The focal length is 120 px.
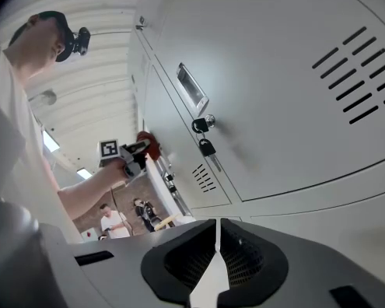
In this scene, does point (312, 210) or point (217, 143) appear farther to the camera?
point (217, 143)

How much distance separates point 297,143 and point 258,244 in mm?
93

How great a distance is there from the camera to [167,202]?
346.0 cm

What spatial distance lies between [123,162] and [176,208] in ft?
11.504

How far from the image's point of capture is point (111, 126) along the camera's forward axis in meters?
2.150

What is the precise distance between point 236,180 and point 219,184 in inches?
1.74

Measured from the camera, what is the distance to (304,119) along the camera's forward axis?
0.072 metres

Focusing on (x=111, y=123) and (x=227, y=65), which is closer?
(x=227, y=65)

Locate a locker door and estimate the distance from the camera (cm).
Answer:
[291,96], 7.6 cm

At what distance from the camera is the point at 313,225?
7.6cm

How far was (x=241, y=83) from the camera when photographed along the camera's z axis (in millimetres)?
115

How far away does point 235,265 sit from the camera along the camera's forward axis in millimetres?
66

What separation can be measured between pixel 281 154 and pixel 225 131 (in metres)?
0.080

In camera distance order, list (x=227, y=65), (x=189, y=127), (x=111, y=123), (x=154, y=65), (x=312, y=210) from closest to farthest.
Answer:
(x=312, y=210) → (x=227, y=65) → (x=189, y=127) → (x=154, y=65) → (x=111, y=123)

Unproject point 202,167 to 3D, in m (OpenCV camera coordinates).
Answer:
(0.020, 0.028, 0.238)

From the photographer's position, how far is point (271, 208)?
12.5cm

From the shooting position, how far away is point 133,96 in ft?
6.359

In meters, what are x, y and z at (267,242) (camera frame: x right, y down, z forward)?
(0.045, 0.056, 0.052)
